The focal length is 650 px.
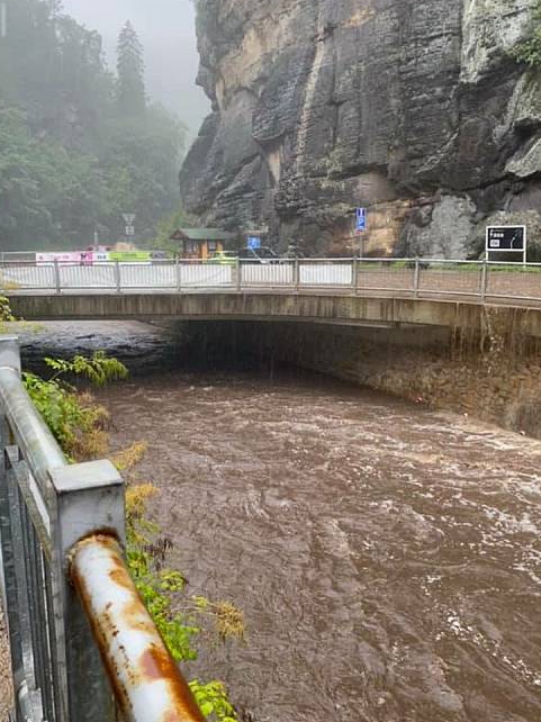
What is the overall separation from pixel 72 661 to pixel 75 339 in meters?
26.3

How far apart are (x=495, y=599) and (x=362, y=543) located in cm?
183

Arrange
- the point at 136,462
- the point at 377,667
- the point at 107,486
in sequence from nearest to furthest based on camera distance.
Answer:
the point at 107,486 → the point at 377,667 → the point at 136,462

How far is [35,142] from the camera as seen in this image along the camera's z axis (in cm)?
7210

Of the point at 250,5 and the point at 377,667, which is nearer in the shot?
the point at 377,667

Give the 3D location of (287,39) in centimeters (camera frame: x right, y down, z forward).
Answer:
(93, -1763, 3581)

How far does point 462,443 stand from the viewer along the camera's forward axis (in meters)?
12.8

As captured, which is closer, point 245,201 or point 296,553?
point 296,553

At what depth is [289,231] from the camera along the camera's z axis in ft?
111

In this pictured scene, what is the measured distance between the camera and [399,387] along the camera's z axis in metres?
16.7

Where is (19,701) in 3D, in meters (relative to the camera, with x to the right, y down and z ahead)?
(-0.78, 1.06, 2.03)

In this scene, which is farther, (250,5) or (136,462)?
(250,5)

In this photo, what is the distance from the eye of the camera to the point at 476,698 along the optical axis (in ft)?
18.6

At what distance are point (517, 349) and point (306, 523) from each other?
274 inches

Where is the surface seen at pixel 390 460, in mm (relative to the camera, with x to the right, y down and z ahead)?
(2178, 1802, 11784)

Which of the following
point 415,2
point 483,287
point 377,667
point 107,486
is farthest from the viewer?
point 415,2

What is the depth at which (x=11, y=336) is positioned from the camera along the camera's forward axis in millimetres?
2387

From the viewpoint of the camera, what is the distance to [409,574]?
25.3 feet

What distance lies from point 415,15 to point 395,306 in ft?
59.8

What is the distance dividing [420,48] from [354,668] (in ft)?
90.2

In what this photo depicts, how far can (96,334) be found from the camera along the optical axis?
2817 centimetres

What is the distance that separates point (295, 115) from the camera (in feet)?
111

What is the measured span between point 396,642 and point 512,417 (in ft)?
27.4
